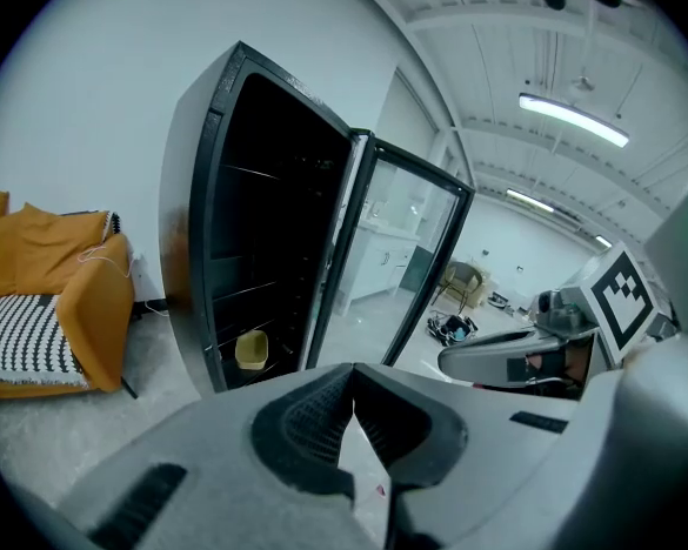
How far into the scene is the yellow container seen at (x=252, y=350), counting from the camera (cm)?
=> approximately 60.3 cm
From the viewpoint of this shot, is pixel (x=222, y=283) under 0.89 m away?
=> yes
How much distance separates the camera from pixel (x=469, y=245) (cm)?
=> approximately 434.8 cm
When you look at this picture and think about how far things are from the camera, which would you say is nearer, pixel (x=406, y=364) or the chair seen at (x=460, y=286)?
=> pixel (x=406, y=364)
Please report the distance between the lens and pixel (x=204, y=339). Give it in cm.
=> approximately 26.8 cm
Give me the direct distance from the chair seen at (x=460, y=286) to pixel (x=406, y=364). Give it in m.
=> approximately 1.759 m
